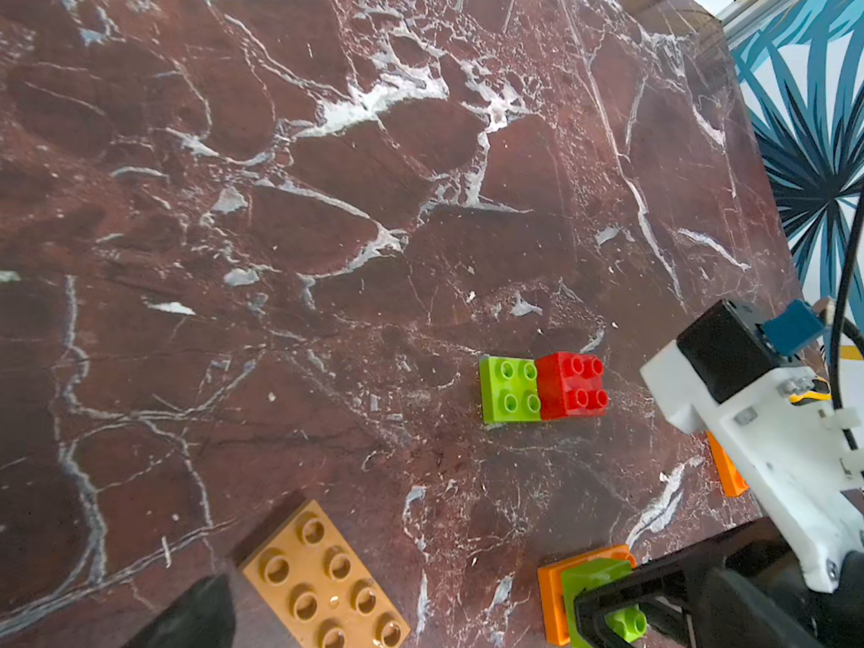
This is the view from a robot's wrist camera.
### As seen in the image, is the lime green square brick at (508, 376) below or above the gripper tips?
above

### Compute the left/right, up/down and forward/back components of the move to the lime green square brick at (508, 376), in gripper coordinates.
right 1 in; down 2 in; forward 6 in

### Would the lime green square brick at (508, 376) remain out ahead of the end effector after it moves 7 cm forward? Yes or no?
yes

